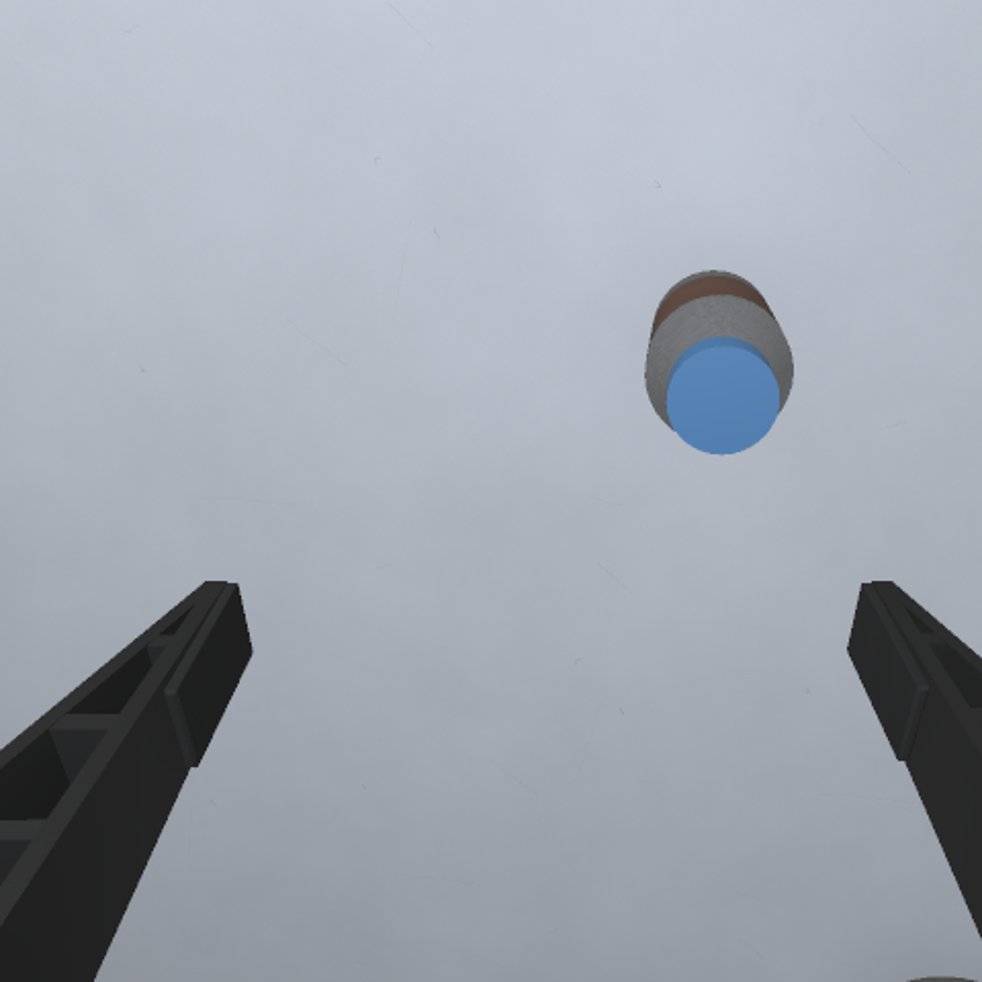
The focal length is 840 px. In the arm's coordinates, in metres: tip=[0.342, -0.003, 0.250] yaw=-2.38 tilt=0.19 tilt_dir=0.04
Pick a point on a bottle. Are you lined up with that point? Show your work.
Bottle: pixel (717, 363)
Going straight down, the gripper lands at: (623, 370)
Gap right in the image ≈ 0.030 m
Gap up in the image ≈ 0.027 m
Image right, in the arm's axes = (cos(yaw), sin(yaw)) = (cos(-2.38), sin(-2.38)) = (-0.724, -0.690)
Image up, in the arm's axes = (-sin(yaw), cos(yaw)) = (0.690, -0.724)
Move = gap right · image right + gap up · image up = 0.030 · (-0.724, -0.690) + 0.027 · (0.690, -0.724) = (-0.003, -0.040) m
Target = tip + move = (0.342, -0.003) + (-0.003, -0.040) = (0.339, -0.043) m
Distance to move = √((-0.003)² + (-0.040)²) = 0.040 m
Lined up (within 0.02 m)? 0.040 ≥ 0.02, so no
